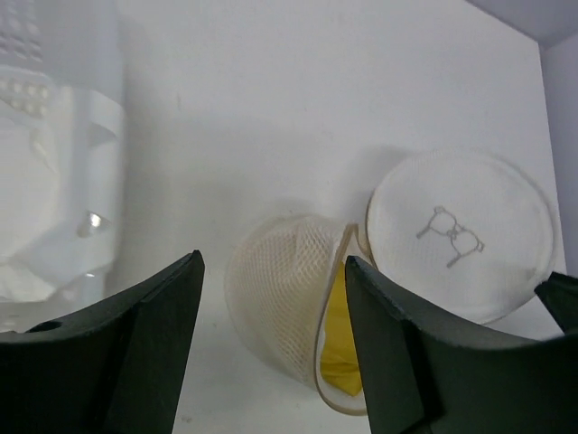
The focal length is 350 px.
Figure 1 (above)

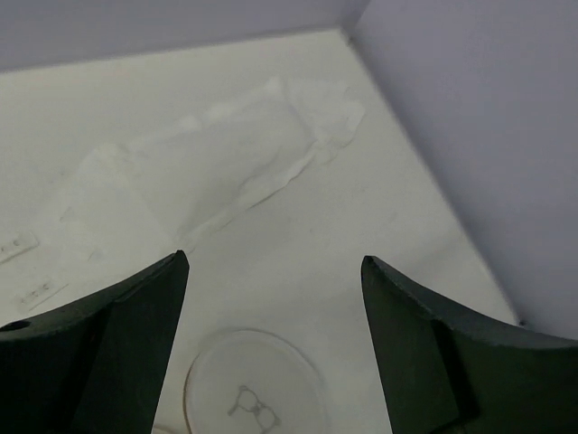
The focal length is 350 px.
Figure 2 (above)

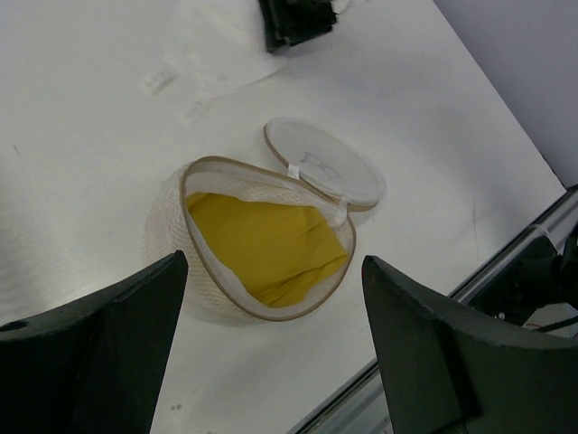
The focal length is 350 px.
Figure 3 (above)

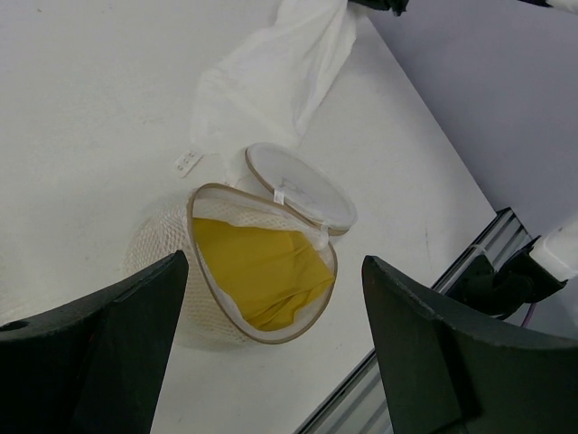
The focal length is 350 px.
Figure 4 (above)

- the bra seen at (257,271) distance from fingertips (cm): 18.5
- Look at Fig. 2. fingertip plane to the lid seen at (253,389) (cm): 2.1
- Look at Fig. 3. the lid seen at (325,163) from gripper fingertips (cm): 31.1
